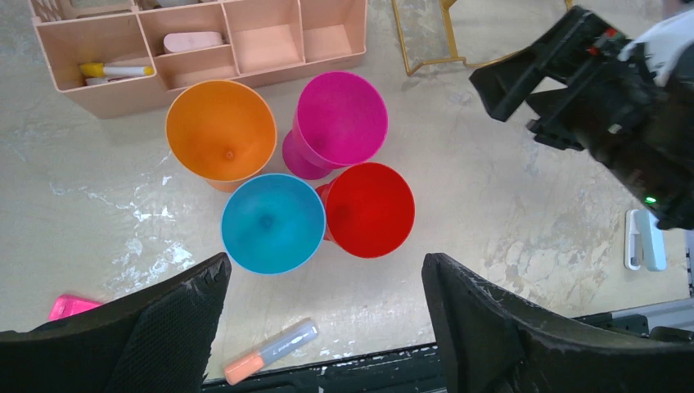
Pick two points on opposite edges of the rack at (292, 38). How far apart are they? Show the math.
Physical span ≈ 32.9 cm
Opposite edges: (46, 59), (362, 59)
Apparent span = 362 - 46 = 316 px
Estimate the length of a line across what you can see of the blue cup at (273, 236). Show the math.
Physical span ≈ 8.3 cm
Opposite edges: (273, 173), (273, 273)
Apparent span = 273 - 173 = 100 px
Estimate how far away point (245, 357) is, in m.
0.417
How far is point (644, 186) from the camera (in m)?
0.243
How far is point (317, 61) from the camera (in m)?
0.430
